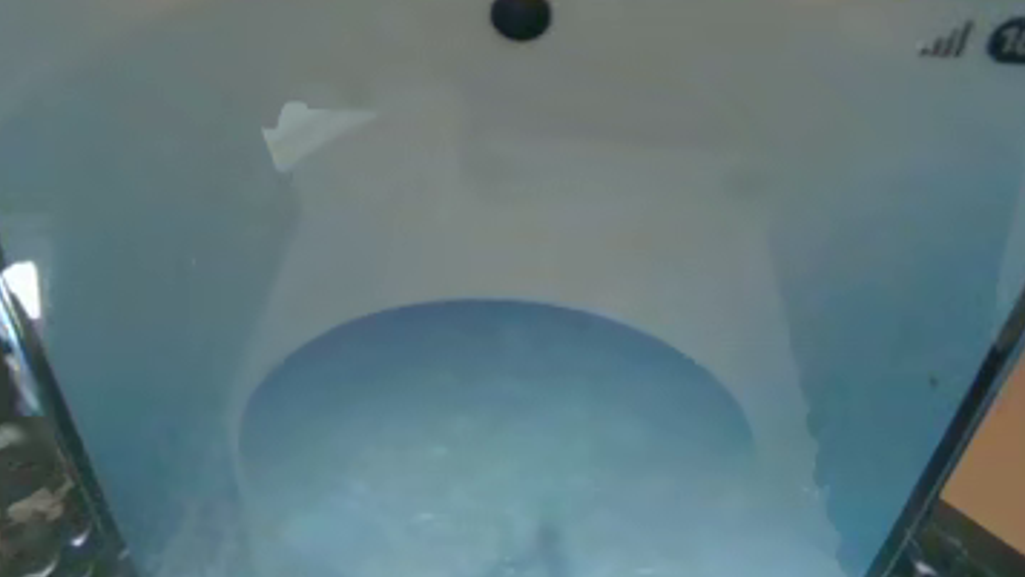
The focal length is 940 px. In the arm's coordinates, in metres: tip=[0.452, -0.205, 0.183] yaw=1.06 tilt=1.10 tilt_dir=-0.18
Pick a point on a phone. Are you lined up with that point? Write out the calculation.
Phone: pixel (515, 314)
Going straight down, the gripper lands at: (506, 529)
Offset right in the picture: about 0.012 m
Offset up in the picture: about 0.033 m
Picture right, in the arm's axes = (cos(yaw), sin(yaw)) = (cos(1.06), sin(1.06)) = (0.489, 0.872)
Picture up, in the arm's axes = (-sin(yaw), cos(yaw)) = (-0.872, 0.489)
Move = offset right * picture right + offset up * picture up = 0.012 * (0.489, 0.872) + 0.033 * (-0.872, 0.489) = (-0.023, 0.027) m
Goal = tip + move = (0.452, -0.205) + (-0.023, 0.027) = (0.429, -0.178) m
Distance to move = sqrt((-0.023)^2 + 0.027^2) = 0.035 m
Lined up (within 0.02 m)? 0.035 >= 0.02, so no
